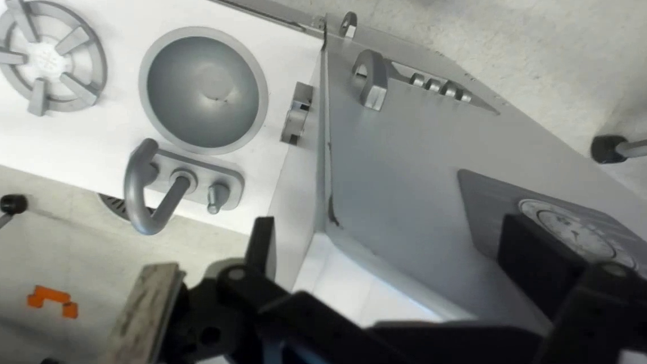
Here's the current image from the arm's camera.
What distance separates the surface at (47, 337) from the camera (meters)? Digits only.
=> 1.330
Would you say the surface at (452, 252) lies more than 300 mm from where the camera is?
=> no
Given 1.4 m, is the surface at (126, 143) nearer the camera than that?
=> yes
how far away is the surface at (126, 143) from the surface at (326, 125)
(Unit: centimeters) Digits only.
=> 42.0
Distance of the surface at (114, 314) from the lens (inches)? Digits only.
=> 50.4
